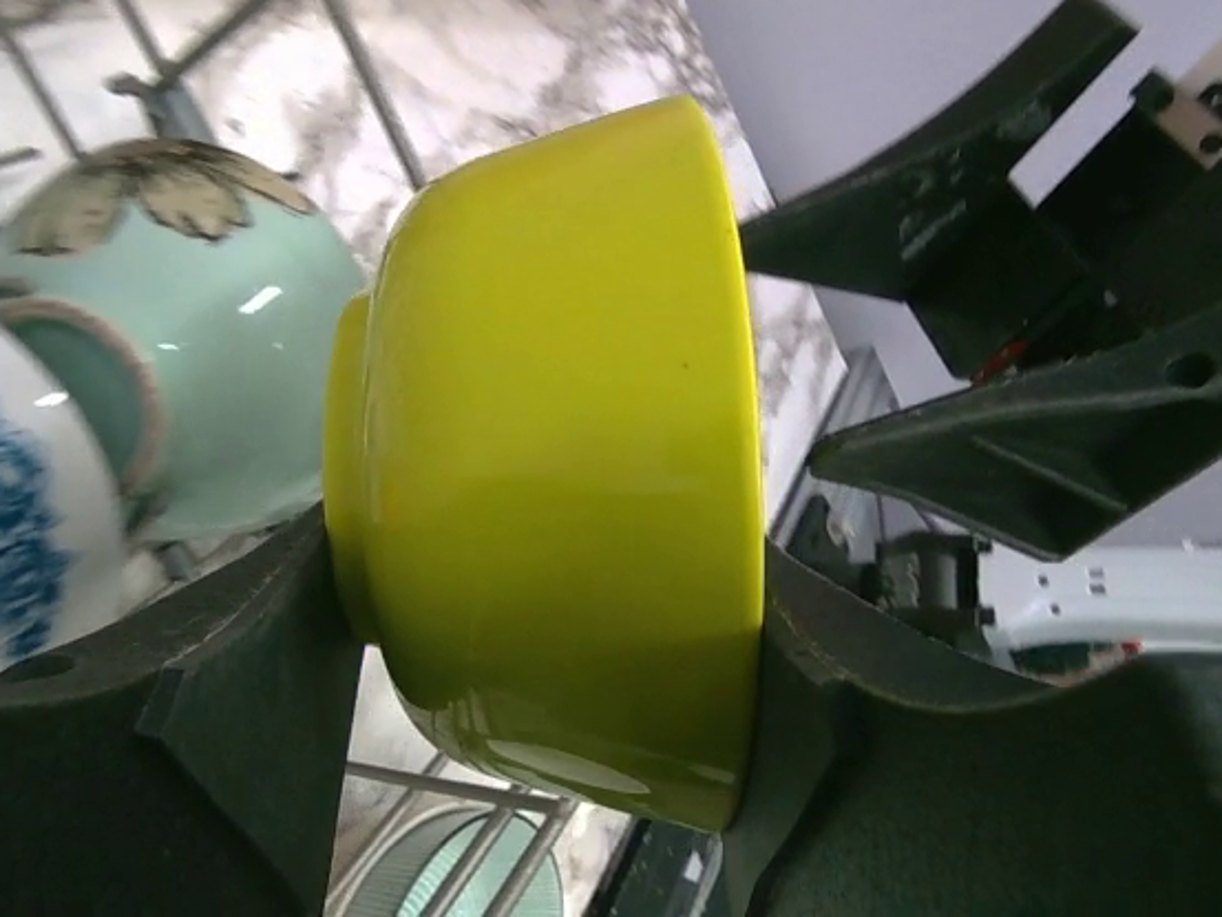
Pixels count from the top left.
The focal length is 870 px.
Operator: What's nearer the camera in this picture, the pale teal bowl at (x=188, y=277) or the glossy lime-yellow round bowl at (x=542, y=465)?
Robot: the glossy lime-yellow round bowl
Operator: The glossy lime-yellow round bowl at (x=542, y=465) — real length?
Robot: around 3.3 inches
